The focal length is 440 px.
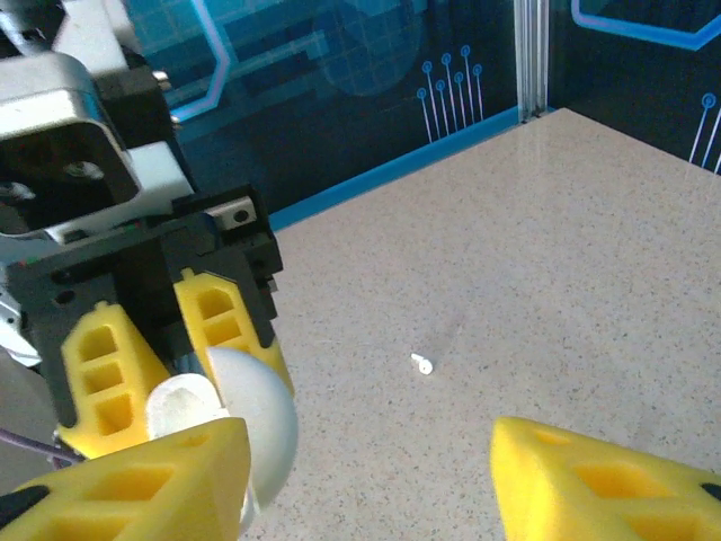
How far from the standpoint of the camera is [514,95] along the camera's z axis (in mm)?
842

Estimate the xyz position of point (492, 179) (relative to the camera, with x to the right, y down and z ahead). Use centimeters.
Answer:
(20.4, -14.9, 68.8)

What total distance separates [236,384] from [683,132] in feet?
2.302

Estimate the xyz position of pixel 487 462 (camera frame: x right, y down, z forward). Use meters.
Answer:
(0.111, 0.166, 0.388)

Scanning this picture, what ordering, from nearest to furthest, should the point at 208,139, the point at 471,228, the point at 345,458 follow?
the point at 345,458 → the point at 471,228 → the point at 208,139

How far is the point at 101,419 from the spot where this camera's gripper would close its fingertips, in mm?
87

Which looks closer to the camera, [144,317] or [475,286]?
[144,317]

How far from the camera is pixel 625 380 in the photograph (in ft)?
1.338

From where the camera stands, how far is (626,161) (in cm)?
63.3

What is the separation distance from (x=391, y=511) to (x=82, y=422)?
1.048 ft

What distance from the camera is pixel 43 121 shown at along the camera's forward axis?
10.3cm

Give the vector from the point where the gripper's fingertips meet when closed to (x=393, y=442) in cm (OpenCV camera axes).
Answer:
(2.9, 12.7, 33.1)

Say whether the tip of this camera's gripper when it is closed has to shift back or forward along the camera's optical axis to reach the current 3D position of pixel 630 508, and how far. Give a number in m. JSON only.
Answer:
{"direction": "back", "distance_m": 0.036}

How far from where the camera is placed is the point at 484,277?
1.788ft

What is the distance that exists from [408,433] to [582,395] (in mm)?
168

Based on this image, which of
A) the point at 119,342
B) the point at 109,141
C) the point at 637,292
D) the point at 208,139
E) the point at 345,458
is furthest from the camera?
the point at 208,139

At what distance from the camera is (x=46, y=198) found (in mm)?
122

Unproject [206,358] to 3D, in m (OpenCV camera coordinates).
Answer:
(-0.049, 0.026, 0.139)

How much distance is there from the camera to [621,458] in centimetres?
7.0

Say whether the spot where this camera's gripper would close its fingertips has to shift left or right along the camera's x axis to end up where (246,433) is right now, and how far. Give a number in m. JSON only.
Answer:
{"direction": "left", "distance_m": 0.026}

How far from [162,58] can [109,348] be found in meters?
0.606

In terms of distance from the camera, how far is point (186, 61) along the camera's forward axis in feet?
2.050

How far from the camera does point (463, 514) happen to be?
36.4 centimetres

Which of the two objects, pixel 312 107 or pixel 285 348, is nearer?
pixel 285 348

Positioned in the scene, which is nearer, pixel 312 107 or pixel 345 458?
pixel 345 458

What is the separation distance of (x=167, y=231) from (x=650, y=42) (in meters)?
0.690

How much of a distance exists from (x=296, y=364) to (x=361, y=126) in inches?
17.65
